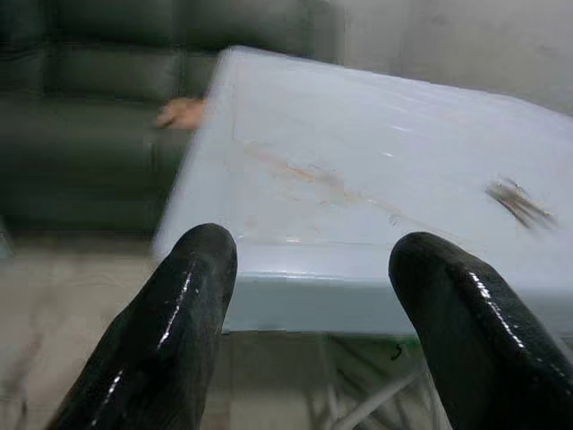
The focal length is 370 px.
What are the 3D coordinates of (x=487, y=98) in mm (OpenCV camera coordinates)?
(416, -241, 758)

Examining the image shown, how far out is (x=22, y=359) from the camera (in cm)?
85.3

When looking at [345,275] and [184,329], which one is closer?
[184,329]

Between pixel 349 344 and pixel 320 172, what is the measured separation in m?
0.832

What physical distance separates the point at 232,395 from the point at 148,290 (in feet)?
2.937

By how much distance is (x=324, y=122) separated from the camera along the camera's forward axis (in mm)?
446

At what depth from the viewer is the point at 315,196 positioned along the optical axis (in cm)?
27.4

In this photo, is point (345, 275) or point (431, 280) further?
point (345, 275)

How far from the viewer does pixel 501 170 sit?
0.388 m

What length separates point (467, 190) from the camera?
1.069 ft

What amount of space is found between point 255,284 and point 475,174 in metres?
0.285

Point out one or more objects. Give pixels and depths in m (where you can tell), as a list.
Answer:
- pale desk (357, 224): 0.249 m
- dark sofa (99, 98)

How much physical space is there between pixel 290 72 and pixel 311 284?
60.4cm

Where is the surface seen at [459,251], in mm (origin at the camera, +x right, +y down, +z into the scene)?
(40, 9, 84)

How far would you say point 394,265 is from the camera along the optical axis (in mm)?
103

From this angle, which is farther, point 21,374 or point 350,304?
point 21,374

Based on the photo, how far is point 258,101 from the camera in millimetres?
481

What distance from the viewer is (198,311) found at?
67 mm
